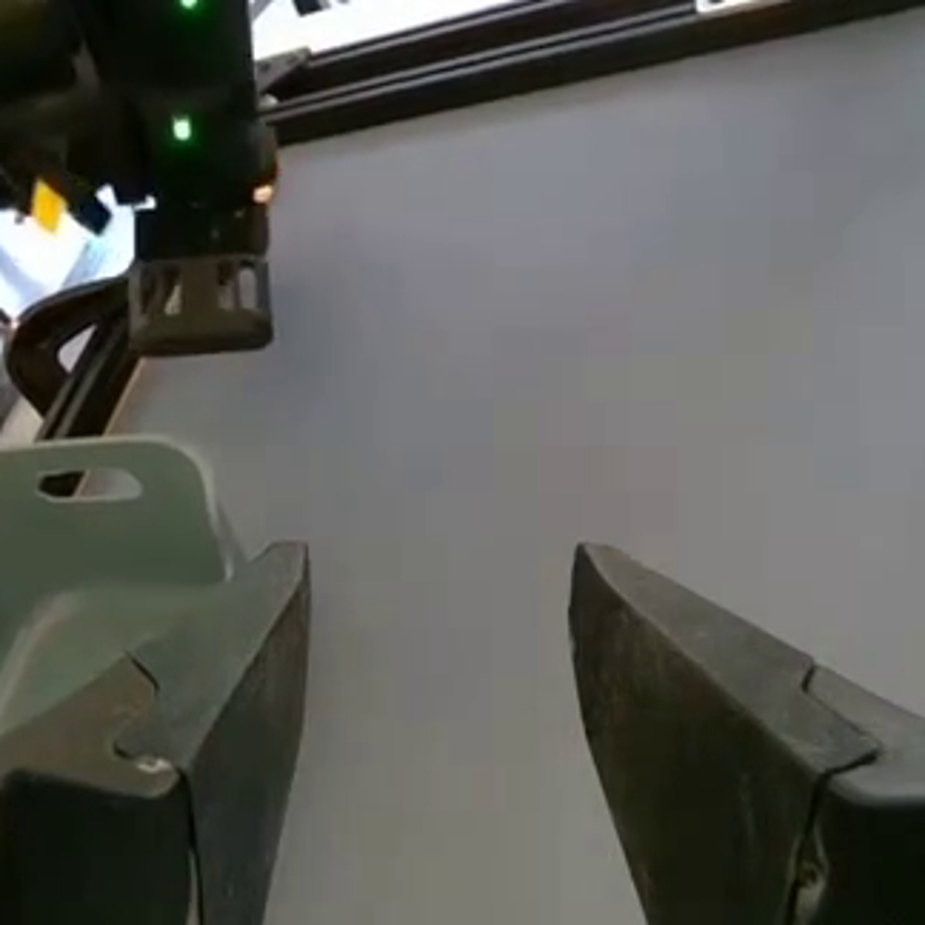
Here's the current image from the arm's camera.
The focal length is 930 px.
Relative to the camera, the grey-teal bin at (15, 609) sits at a depth of 357 mm.
The alignment correction needed for the grey-teal bin at (15, 609) in the gripper's frame is 147 mm left and 136 mm down.
